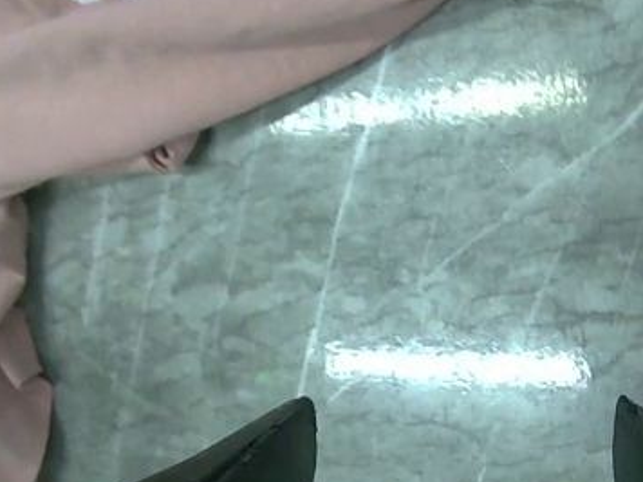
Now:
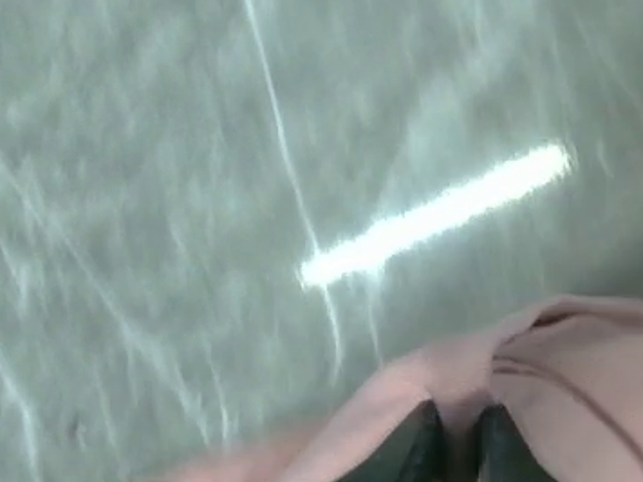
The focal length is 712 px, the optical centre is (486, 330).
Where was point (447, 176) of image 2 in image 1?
out of view
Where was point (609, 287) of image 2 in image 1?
out of view
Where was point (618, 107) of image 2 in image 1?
out of view
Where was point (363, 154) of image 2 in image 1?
out of view
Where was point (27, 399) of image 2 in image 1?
out of view
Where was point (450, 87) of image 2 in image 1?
out of view
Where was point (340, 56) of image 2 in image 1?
out of view
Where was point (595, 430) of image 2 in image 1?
out of view
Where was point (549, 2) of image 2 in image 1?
out of view
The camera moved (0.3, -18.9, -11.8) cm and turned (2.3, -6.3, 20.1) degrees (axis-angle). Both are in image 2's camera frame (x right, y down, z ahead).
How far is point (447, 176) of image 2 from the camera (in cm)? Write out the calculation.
Match in image 1: out of view, so can't triangulate
Depth ≈ 28.0 cm
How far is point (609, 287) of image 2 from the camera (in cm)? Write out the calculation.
Match in image 1: out of view, so can't triangulate
Depth ≈ 27.0 cm
